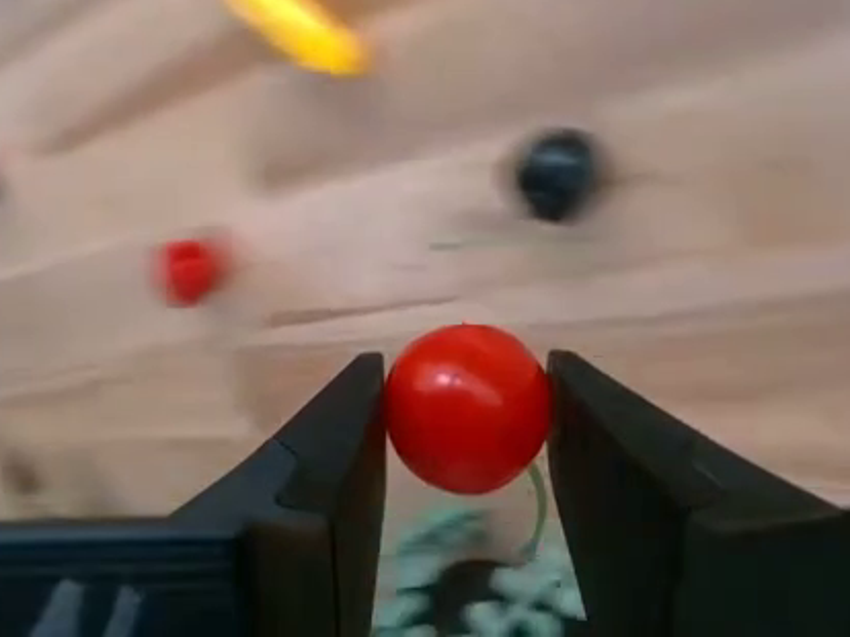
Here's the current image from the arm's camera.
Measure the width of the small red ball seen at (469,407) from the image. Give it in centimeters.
2.5 centimetres.
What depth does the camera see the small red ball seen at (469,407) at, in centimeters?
9.1 centimetres.
